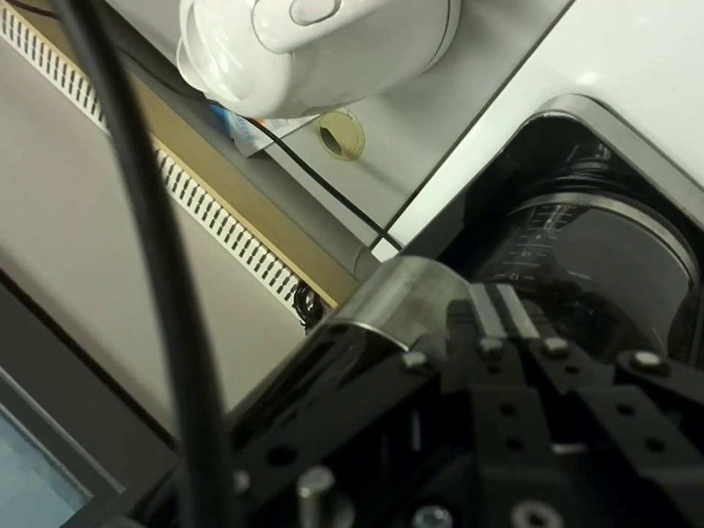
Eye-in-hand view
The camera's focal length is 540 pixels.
| estimated depth of the point at column 679, row 237 (centimeters) | 30.5 |
| measured distance the point at column 657, row 420 to the point at column 670, row 226 (centimeters) | 26.2 |
| the point at column 473, row 140 → the point at column 679, row 237 length (centimeters) | 19.0 |
| the point at column 196, row 248 depth beyond the point at column 670, row 226 (centimeters) | 40.3 |
| more remote of the point at column 4, row 143 and the point at column 657, row 420 | point at column 4, row 143 |
| spatial distance the point at column 4, row 143 to the point at column 213, row 234 (centimeters) | 24.8 |
| closer one (the point at column 473, row 140, the point at column 213, row 234) | point at column 473, row 140 |
